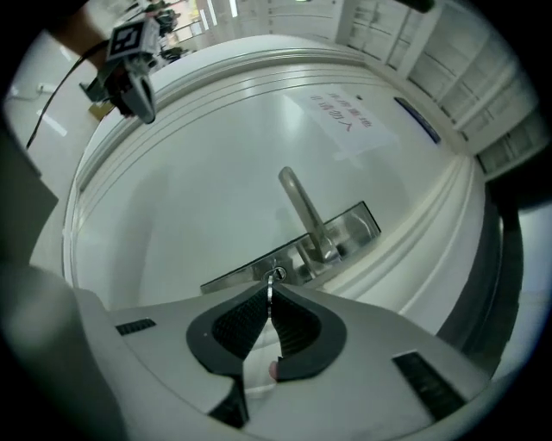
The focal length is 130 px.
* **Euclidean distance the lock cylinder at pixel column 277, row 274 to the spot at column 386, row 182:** 30 cm.
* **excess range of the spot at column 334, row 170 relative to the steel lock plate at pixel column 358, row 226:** 3 cm.
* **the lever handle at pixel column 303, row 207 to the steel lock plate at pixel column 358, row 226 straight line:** 13 cm.
